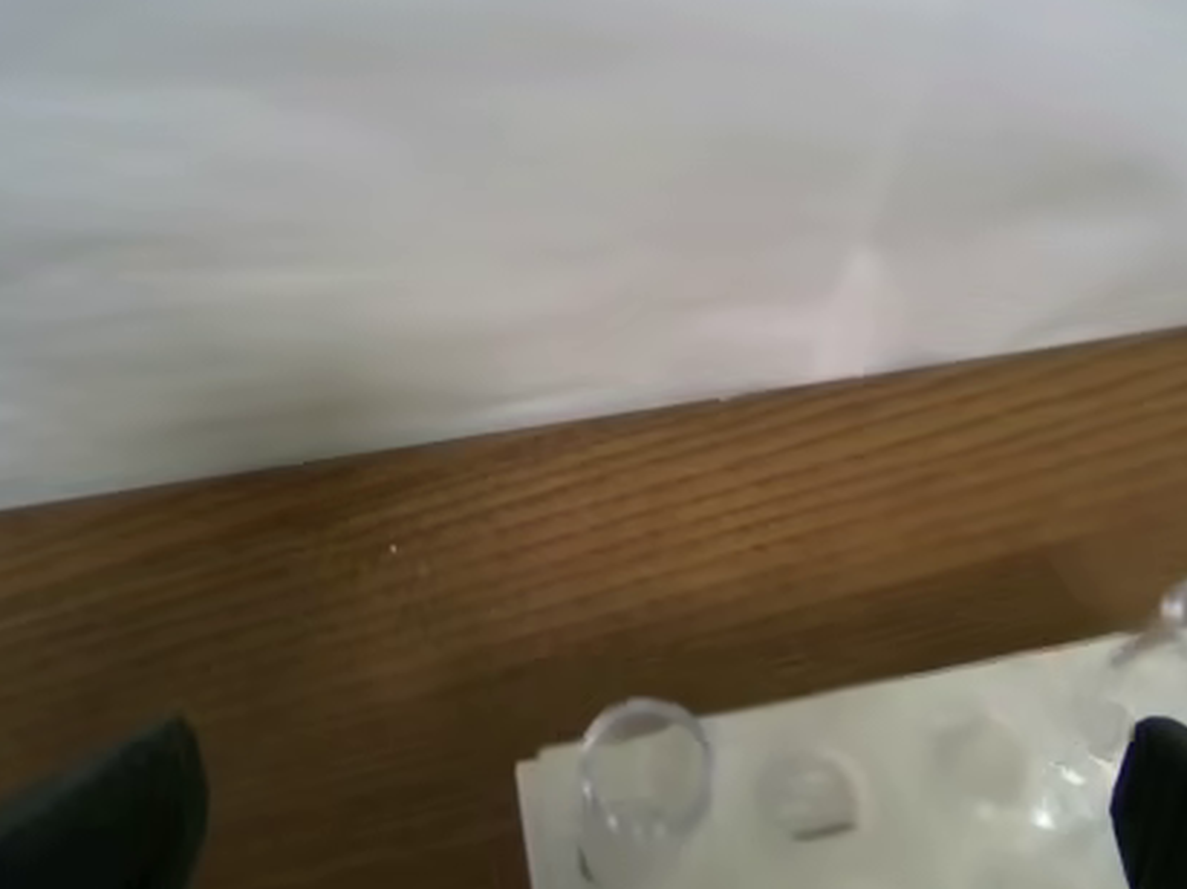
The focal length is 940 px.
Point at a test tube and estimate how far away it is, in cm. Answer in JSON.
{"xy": [645, 760], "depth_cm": 15.5}
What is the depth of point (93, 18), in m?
0.184
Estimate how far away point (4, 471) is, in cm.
27.1
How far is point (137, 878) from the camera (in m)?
0.086
